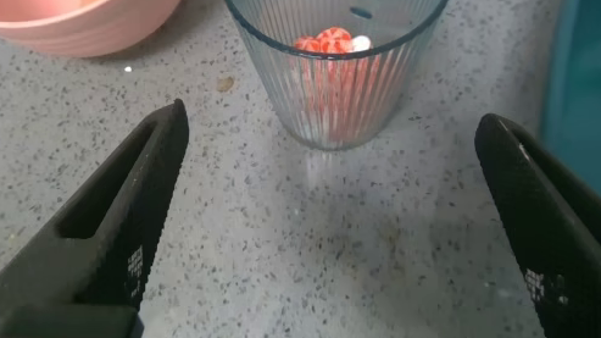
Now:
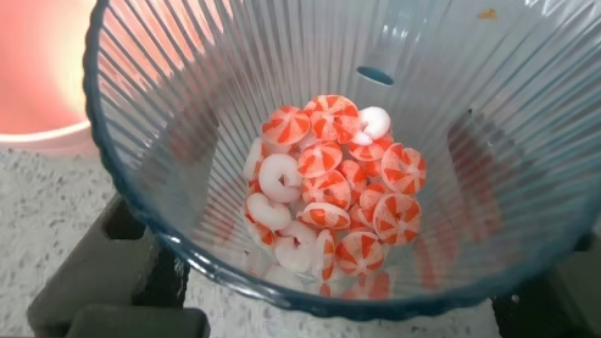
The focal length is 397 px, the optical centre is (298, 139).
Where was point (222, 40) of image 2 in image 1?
out of view
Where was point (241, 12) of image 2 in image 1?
out of view
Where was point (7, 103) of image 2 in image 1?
[13, 18]
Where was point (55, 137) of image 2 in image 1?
[58, 22]
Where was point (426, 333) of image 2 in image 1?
[383, 188]
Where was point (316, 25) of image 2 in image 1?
out of view
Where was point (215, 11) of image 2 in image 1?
out of view
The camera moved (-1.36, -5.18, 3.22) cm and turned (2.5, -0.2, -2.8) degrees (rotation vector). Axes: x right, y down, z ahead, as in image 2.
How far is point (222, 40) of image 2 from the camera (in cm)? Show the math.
Match in image 1: out of view, so can't triangulate
Depth by eye ≈ 12.5 cm
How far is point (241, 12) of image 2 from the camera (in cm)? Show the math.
Match in image 1: out of view, so can't triangulate
Depth by eye ≈ 12.7 cm
